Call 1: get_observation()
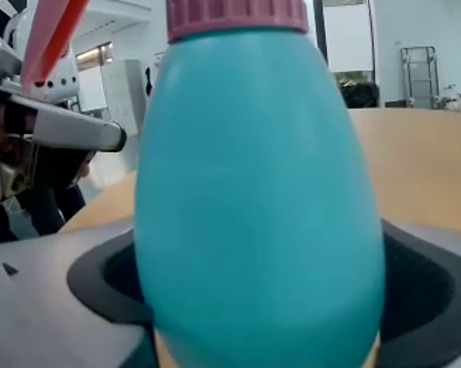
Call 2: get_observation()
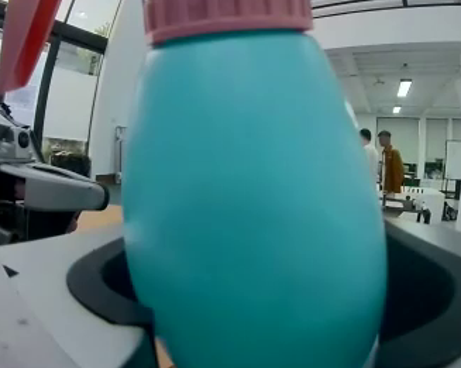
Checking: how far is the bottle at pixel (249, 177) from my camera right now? 0.4 feet.
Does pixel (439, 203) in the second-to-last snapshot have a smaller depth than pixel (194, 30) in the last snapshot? Nope.
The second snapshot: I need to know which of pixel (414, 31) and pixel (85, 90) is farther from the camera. Pixel (85, 90).
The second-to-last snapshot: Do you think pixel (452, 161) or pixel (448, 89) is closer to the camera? Pixel (452, 161).
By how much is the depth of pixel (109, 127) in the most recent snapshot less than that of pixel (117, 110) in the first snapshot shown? 2.1 feet.
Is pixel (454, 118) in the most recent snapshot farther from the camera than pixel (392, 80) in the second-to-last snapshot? Yep.
